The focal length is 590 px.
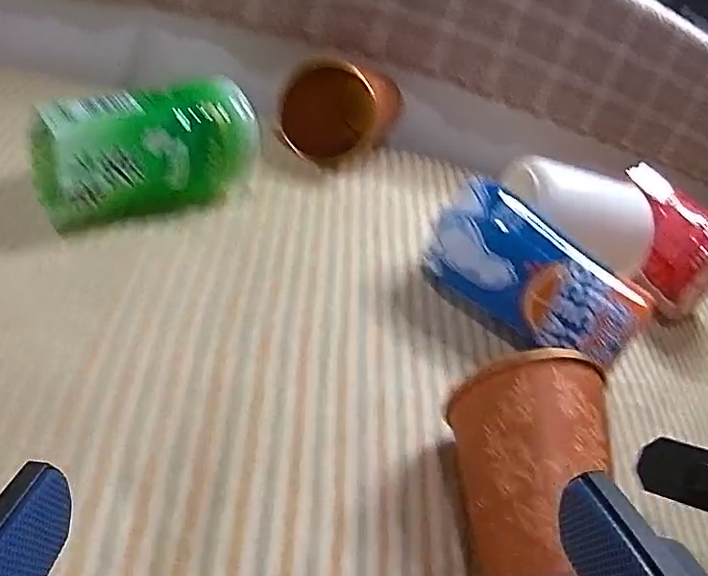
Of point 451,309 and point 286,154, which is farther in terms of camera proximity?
point 286,154

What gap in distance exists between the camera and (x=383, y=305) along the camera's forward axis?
31.9cm

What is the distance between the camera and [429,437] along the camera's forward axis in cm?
26.2

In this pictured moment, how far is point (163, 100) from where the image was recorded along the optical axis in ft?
0.954

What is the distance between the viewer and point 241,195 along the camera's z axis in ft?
1.154

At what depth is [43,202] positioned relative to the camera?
0.281 m

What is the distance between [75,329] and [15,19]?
1.004ft

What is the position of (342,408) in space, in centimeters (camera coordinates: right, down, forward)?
(-0.5, 5.3, 25.7)

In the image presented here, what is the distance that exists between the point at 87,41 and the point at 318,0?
0.600 ft

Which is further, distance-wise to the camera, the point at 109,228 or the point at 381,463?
the point at 109,228

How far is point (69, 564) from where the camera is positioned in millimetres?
165

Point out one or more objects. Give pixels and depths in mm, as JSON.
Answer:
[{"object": "green can", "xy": [139, 163], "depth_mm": 278}, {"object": "smaller orange cup", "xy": [334, 109], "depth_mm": 417}, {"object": "table", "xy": [163, 418], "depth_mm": 222}]

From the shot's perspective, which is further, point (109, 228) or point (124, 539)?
point (109, 228)

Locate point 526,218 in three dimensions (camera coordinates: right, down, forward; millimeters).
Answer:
(94, -37, 309)

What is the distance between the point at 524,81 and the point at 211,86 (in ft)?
0.858

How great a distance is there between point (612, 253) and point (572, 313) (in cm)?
10.5

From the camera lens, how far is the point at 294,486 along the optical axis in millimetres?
221

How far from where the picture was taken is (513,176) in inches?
15.04
